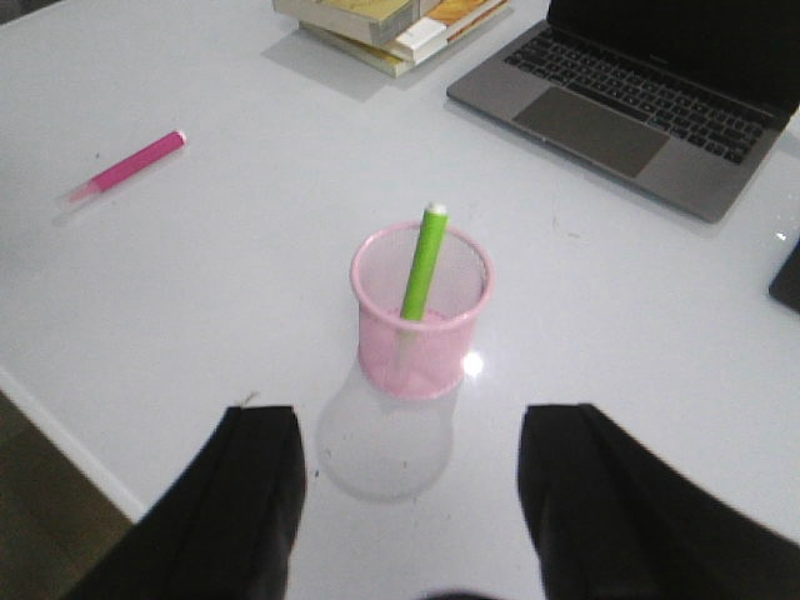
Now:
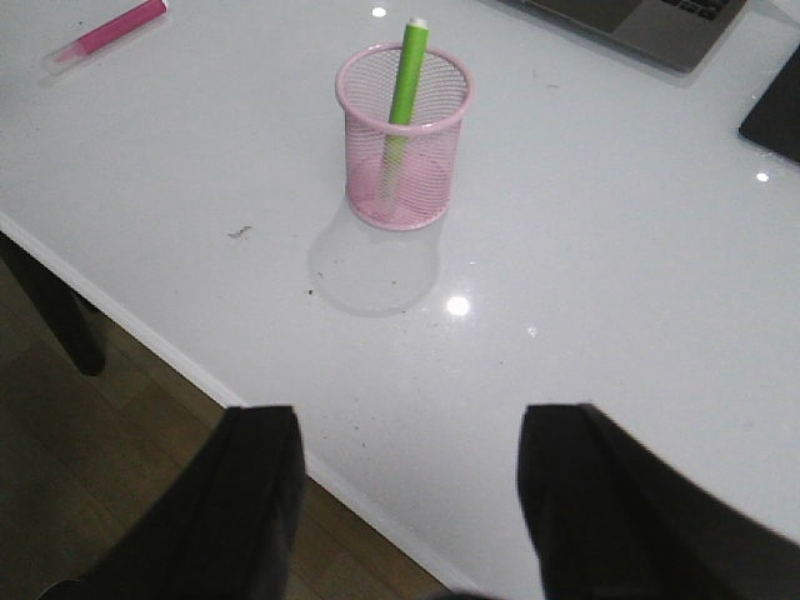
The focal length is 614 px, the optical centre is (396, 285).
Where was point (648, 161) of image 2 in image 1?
[673, 324]
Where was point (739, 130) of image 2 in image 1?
[768, 290]
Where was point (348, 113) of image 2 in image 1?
[362, 304]
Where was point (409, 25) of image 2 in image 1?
[428, 211]
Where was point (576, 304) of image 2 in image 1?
hidden
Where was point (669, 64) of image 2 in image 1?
[693, 213]
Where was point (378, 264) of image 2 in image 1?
[388, 441]
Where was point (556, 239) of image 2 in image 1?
hidden
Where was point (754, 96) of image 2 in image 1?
[783, 250]
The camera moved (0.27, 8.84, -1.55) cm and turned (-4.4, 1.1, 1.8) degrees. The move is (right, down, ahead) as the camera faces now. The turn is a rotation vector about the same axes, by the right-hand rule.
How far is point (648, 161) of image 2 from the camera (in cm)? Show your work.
Same point in image 1: (673, 324)
Lens distortion: small
Without the rotation = (673, 324) rotated by (4.4, -1.1, -1.8) degrees = (659, 268)
Disparity in y = 268 - 161 = 107 px
Pixels from centre = 268 - 285 = -17 px
Depth = (focal length · move down - pixels from centre · move ahead) / disparity = (614 · 8.84 - (-17) · (-1.55)) / 107 = (5427.76 - 26.35) / 107 = 5401.41 / 107 = 50.5 cm
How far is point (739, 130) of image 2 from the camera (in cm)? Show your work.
Same point in image 1: (768, 290)
Lens distortion: small
Without the rotation = (768, 290) rotated by (4.4, -1.1, -1.8) degrees = (752, 232)
Disparity in y = 232 - 130 = 102 px
Pixels from centre = 232 - 285 = -53 px
Depth = (focal length · move down - pixels from centre · move ahead) / disparity = (614 · 8.84 - (-53) · (-1.55)) / 102 = (5427.76 - 82.15) / 102 = 5345.61 / 102 = 52.4 cm
